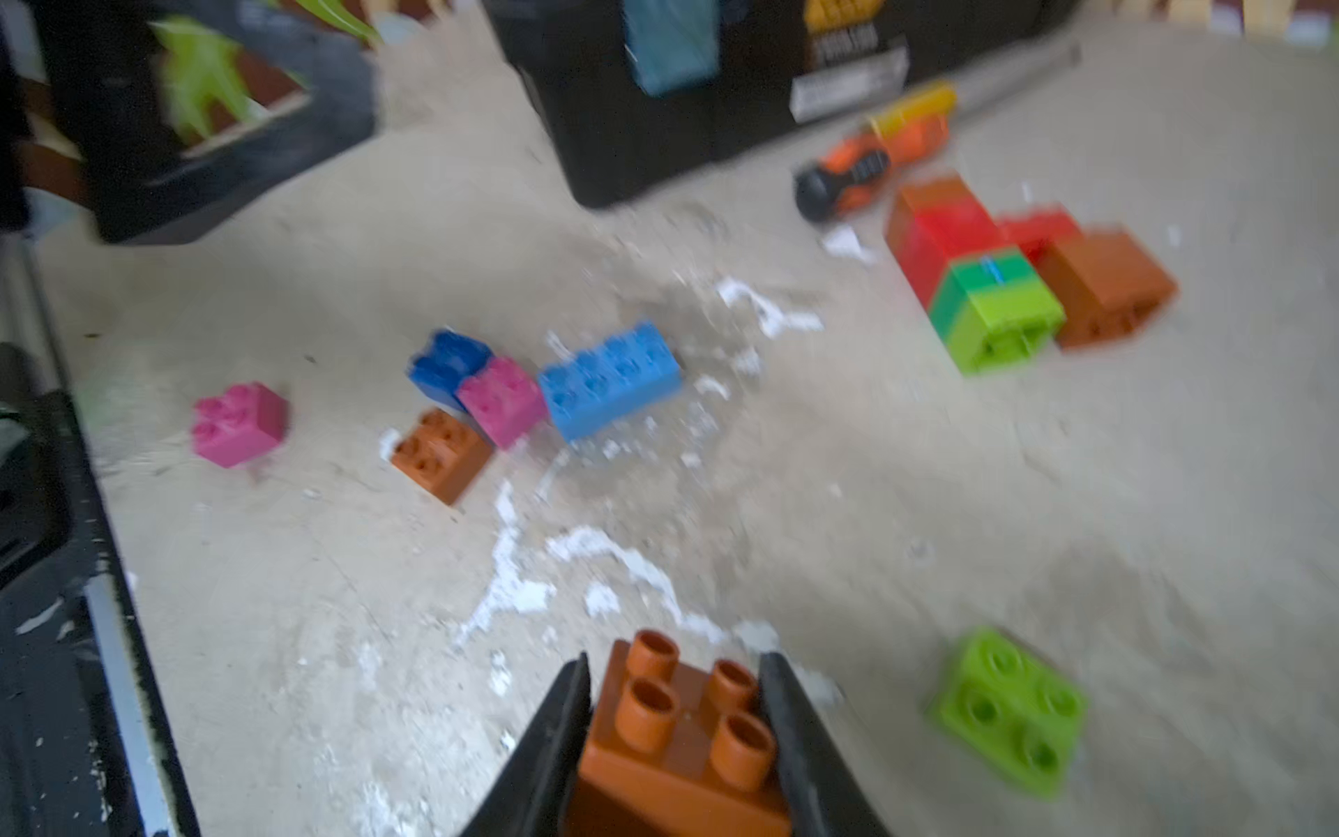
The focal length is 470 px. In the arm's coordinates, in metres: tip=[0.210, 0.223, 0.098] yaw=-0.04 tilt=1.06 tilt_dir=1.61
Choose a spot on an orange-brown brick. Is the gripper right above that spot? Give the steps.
Orange-brown brick: pixel (681, 745)
Where the gripper would land: (669, 685)
Error right in the picture: about 0.004 m
Error up in the picture: about -0.010 m
Picture right, in the arm's axes = (cos(yaw), sin(yaw)) = (cos(-0.04), sin(-0.04)) = (0.999, -0.040)
Picture up, in the arm's axes = (-sin(yaw), cos(yaw)) = (0.040, 0.999)
Move = error right * picture right + error up * picture up = 0.004 * (0.999, -0.040) + (-0.010) * (0.040, 0.999) = (0.004, -0.010) m
New position = tip + move = (0.210, 0.223) + (0.004, -0.010) = (0.214, 0.213) m
Length of the move = sqrt(0.004^2 + (-0.010)^2) = 0.011 m
Lined up (within 0.02 m)? 0.011 < 0.02, so yes
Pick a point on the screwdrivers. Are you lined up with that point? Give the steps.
Screwdrivers: pixel (870, 157)
Where the gripper would land: (669, 685)
Error right in the picture: about 0.104 m
Error up in the picture: about 0.249 m
Picture right, in the arm's axes = (cos(yaw), sin(yaw)) = (cos(-0.04), sin(-0.04)) = (0.999, -0.040)
Picture up, in the arm's axes = (-sin(yaw), cos(yaw)) = (0.040, 0.999)
Move = error right * picture right + error up * picture up = 0.104 * (0.999, -0.040) + 0.249 * (0.040, 0.999) = (0.114, 0.245) m
New position = tip + move = (0.210, 0.223) + (0.114, 0.245) = (0.324, 0.468) m
Length of the move = sqrt(0.114^2 + 0.245^2) = 0.270 m
Lined up (within 0.02 m)? 0.270 >= 0.02, so no
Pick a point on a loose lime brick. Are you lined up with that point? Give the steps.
Loose lime brick: pixel (1010, 710)
Where the gripper would land: (669, 685)
Error right in the picture: about 0.095 m
Error up in the picture: about 0.001 m
Picture right, in the arm's axes = (cos(yaw), sin(yaw)) = (cos(-0.04), sin(-0.04)) = (0.999, -0.040)
Picture up, in the arm's axes = (-sin(yaw), cos(yaw)) = (0.040, 0.999)
Move = error right * picture right + error up * picture up = 0.095 * (0.999, -0.040) + 0.001 * (0.040, 0.999) = (0.095, -0.003) m
New position = tip + move = (0.210, 0.223) + (0.095, -0.003) = (0.305, 0.220) m
Length of the move = sqrt(0.095^2 + (-0.003)^2) = 0.095 m
Lined up (within 0.02 m)? 0.095 >= 0.02, so no
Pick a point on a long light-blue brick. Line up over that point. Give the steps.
Long light-blue brick: pixel (609, 387)
Where the gripper would land: (669, 685)
Error right in the picture: about -0.039 m
Error up in the picture: about 0.125 m
Picture right, in the arm's axes = (cos(yaw), sin(yaw)) = (cos(-0.04), sin(-0.04)) = (0.999, -0.040)
Picture up, in the arm's axes = (-sin(yaw), cos(yaw)) = (0.040, 0.999)
Move = error right * picture right + error up * picture up = -0.039 * (0.999, -0.040) + 0.125 * (0.040, 0.999) = (-0.034, 0.126) m
New position = tip + move = (0.210, 0.223) + (-0.034, 0.126) = (0.176, 0.349) m
Length of the move = sqrt((-0.034)^2 + 0.126^2) = 0.131 m
Lined up to begin with (within 0.02 m)? 0.131 >= 0.02, so no
